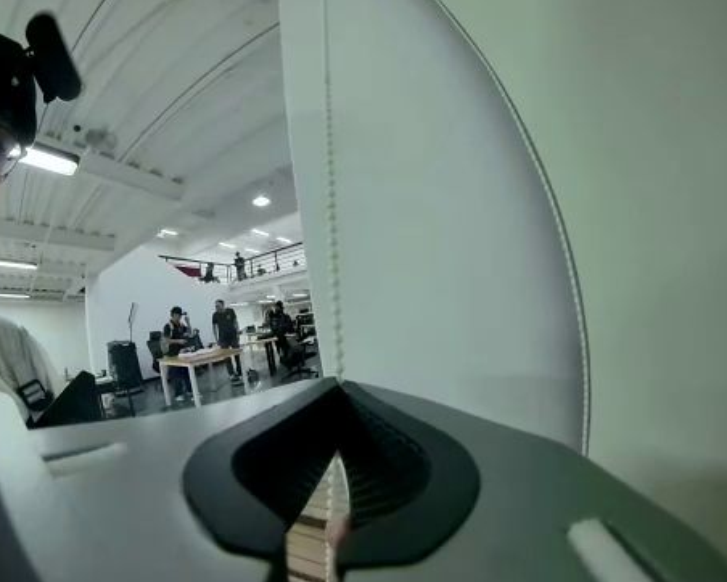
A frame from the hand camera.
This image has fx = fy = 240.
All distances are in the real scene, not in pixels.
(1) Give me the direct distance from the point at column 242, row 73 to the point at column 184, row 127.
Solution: I'd say 60.8 cm.
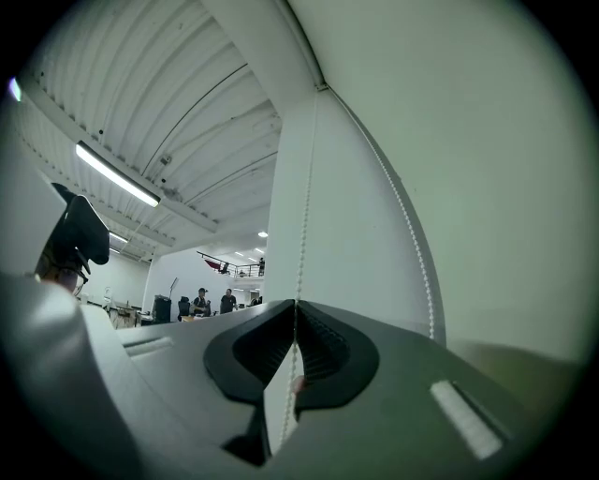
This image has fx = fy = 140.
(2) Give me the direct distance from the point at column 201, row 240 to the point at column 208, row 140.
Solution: I'd say 182.4 cm.
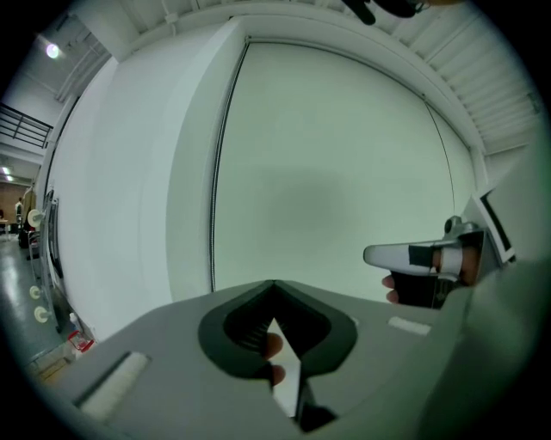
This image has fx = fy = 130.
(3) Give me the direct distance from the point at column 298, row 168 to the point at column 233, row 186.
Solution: I'd say 23.5 cm.
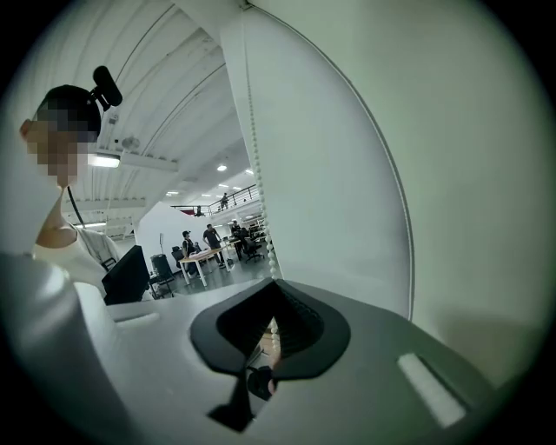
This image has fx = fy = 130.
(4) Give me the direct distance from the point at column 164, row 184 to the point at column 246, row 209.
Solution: I'd say 307.3 cm.
